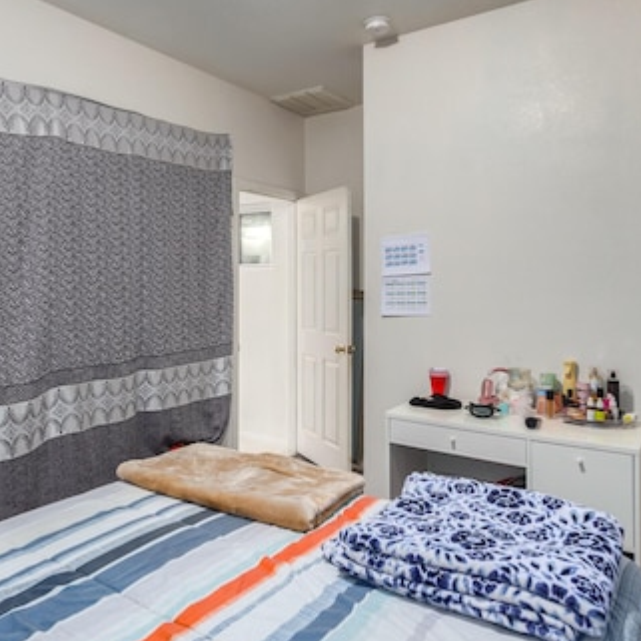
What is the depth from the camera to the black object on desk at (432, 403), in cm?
269.7
